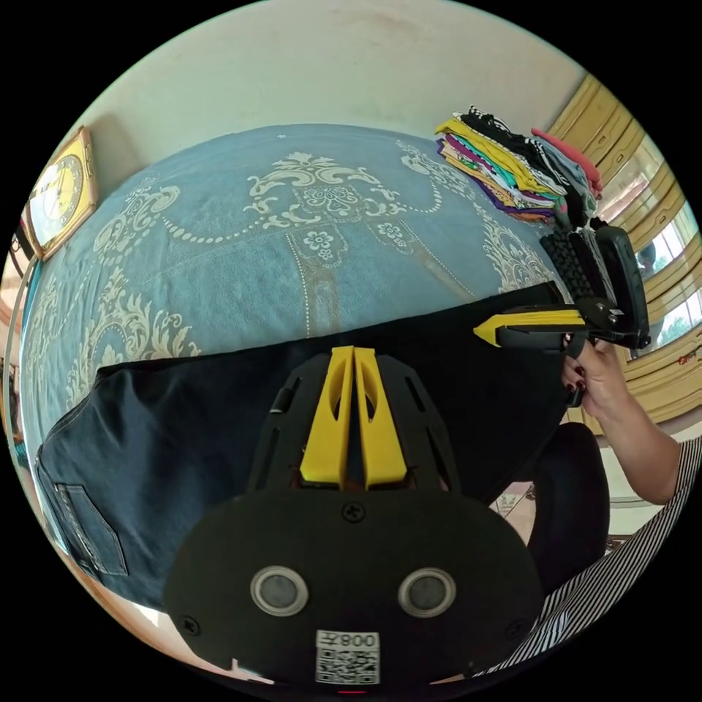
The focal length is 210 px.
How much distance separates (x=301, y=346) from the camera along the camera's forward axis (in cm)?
27.3

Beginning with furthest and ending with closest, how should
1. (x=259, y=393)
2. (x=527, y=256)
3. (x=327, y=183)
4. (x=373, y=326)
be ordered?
(x=527, y=256), (x=327, y=183), (x=373, y=326), (x=259, y=393)

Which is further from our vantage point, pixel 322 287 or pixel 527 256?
pixel 527 256

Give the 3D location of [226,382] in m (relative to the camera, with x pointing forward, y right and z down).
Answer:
(0.219, -0.156, 0.032)

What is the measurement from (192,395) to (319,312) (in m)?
0.210

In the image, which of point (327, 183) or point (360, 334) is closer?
point (360, 334)

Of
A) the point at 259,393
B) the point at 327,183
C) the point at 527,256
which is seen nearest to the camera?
the point at 259,393

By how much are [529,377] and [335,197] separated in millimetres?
587

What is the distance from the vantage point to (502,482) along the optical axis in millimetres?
256

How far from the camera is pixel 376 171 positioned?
1.568 ft

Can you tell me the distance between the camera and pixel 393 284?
0.349 m

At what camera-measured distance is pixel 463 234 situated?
17.92 inches

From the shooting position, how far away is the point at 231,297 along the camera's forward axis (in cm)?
28.5

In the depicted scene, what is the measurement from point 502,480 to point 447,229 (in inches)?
22.60

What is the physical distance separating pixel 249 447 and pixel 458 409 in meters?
0.290

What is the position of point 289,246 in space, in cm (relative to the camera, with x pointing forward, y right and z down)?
(33.3, -11.9, -20.0)

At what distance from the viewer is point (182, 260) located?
28.3 cm

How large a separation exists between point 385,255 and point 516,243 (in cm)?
58.9

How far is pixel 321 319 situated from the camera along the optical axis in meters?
0.303

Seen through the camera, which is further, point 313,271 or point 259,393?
point 313,271

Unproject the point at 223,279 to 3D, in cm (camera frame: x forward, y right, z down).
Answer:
(29.0, -22.2, -12.8)

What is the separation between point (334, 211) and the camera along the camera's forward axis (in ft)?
1.251

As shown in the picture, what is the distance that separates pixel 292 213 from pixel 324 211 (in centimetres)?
6.9
